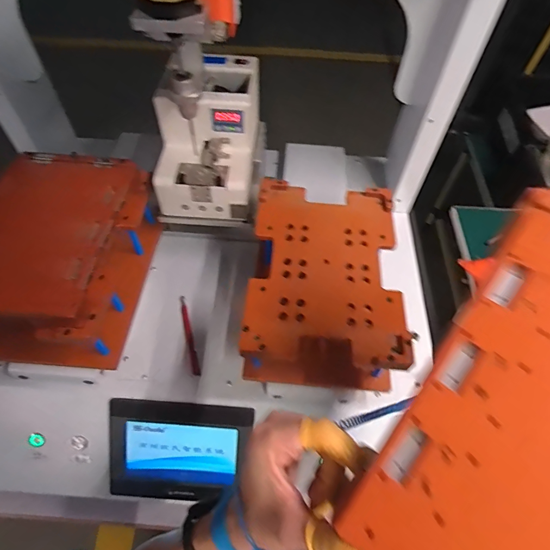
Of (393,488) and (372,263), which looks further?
(372,263)

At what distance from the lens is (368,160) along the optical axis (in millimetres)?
796

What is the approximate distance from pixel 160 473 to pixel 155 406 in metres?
0.096

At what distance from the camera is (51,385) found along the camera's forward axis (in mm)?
520

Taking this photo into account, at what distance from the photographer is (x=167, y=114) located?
20.26 inches

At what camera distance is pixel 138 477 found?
532 millimetres

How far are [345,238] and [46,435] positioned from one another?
50.2 centimetres

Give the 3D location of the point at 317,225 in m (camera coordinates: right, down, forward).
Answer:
(0.059, -0.069, 0.527)

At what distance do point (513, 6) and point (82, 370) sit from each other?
1.813m

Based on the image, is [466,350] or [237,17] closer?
[466,350]

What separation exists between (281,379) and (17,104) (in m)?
0.622

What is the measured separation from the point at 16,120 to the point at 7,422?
1.623 ft

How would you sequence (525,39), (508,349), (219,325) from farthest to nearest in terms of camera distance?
1. (525,39)
2. (219,325)
3. (508,349)

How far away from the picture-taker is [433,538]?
0.200 m

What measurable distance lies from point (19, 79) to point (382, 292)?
25.42 inches

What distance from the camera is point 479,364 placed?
22.3cm

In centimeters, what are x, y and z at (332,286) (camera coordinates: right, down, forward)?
(7.2, 1.5, 47.5)

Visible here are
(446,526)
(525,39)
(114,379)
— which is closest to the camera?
(446,526)

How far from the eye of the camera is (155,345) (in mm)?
553

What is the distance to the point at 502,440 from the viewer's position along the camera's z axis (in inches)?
8.19

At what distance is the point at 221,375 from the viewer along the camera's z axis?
536 mm

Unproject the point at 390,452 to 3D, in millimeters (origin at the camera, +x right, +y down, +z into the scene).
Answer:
(66, 102, 216)

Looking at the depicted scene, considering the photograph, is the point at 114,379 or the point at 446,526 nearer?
the point at 446,526
